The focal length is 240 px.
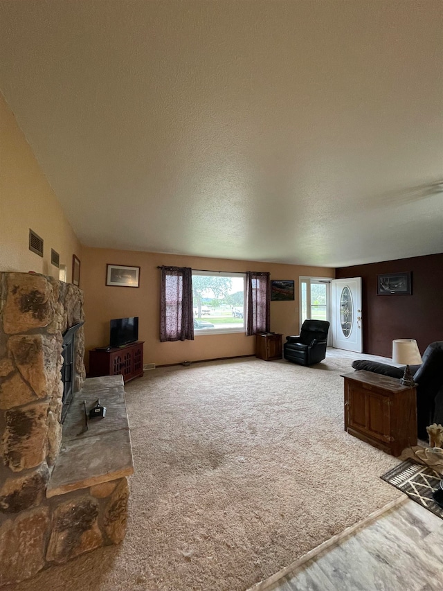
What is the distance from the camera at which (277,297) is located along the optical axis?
247 inches

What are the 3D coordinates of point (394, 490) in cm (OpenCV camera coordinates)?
(122, 138, 170)

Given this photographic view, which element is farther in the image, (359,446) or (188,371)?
(188,371)

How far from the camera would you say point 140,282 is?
15.7 feet

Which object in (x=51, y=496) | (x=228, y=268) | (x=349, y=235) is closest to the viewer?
(x=51, y=496)

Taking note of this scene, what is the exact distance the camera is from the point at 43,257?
191 cm

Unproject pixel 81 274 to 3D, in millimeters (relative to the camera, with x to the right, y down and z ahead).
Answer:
(-2481, -368, 4262)

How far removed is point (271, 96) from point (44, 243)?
6.16 ft

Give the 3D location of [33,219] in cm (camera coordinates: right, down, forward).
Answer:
(-126, -51, 162)

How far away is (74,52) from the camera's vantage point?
3.02 feet

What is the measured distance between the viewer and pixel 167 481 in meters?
1.81

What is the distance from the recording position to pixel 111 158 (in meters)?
1.63

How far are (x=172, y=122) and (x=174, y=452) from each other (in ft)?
8.17

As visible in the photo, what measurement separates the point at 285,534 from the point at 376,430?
134 cm

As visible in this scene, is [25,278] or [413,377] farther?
[413,377]

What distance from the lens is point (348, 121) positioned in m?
1.29

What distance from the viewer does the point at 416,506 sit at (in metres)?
1.59

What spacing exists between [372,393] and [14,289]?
2820 mm

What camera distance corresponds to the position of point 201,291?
541 centimetres

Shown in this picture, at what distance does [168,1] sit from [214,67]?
262 mm

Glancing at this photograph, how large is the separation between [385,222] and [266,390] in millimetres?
2780

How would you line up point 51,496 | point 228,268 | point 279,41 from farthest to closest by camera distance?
point 228,268 → point 51,496 → point 279,41

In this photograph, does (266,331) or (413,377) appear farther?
(266,331)
